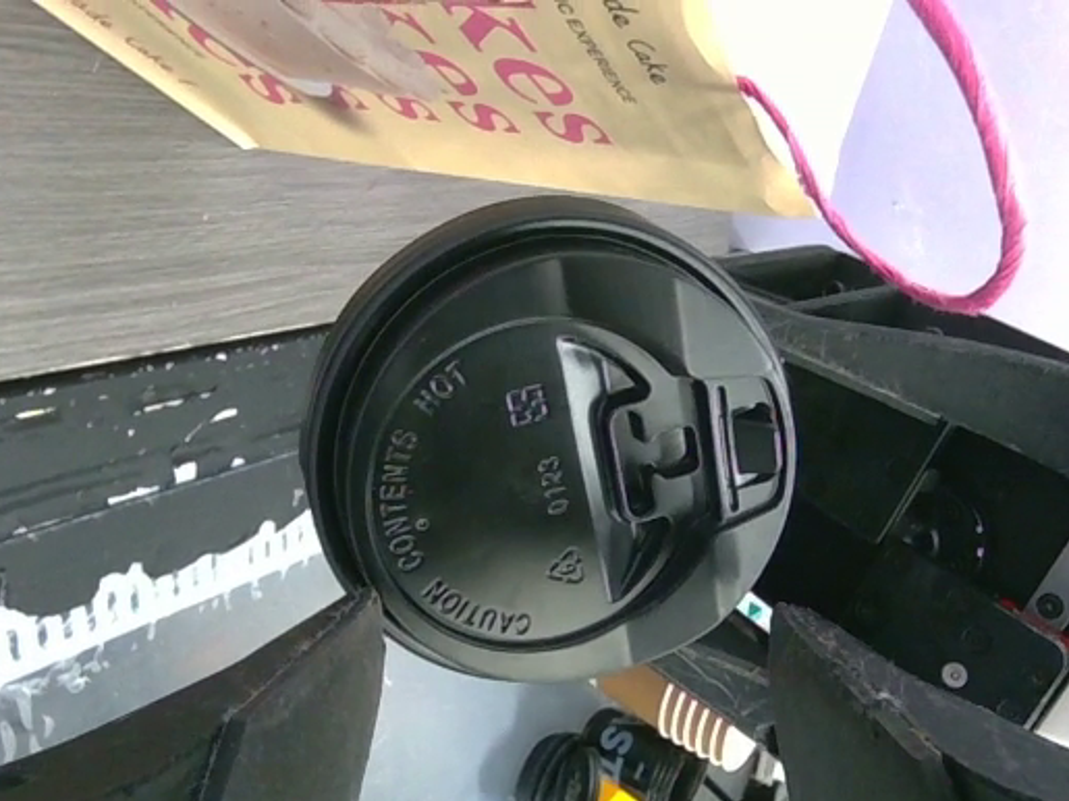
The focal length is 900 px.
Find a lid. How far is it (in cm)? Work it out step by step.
Position in the image: (553, 436)
Opposite edges: (310, 481), (784, 397)
Span in the image = sqrt((784 - 310)^2 + (481 - 397)^2) = 481 px
True span: about 8.3 cm
Depth = focal length * true span / span in the image = 900 * 8.3 / 481 = 15.5 cm
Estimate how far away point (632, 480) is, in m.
0.157
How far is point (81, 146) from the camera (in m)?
0.349
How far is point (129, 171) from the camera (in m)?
0.366
